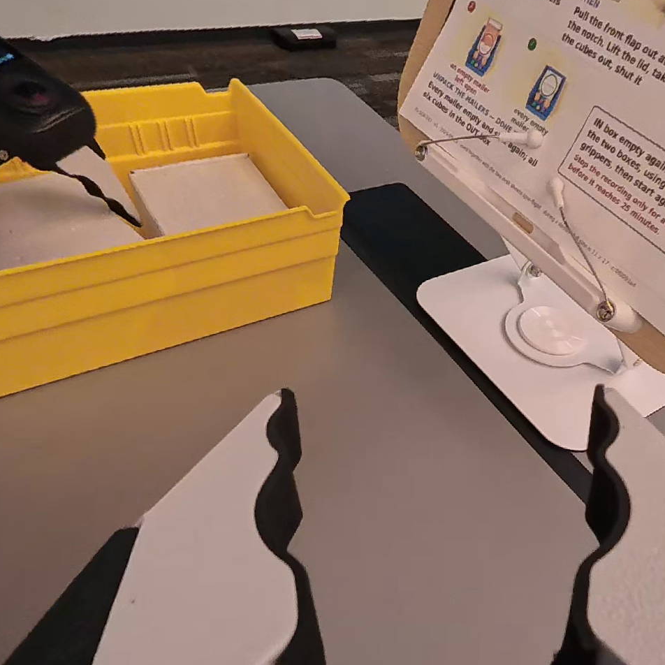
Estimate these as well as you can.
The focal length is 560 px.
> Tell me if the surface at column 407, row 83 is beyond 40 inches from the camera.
No.
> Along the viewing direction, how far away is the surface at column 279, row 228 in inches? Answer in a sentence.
The surface at column 279, row 228 lies at roughly 17.5 inches from the camera.
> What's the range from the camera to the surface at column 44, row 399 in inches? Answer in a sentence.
The depth of the surface at column 44, row 399 is 17.4 inches.
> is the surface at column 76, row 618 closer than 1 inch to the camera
No.
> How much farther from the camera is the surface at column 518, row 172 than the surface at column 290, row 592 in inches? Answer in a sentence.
The surface at column 518, row 172 is farther from the camera than the surface at column 290, row 592 by 11.8 inches.
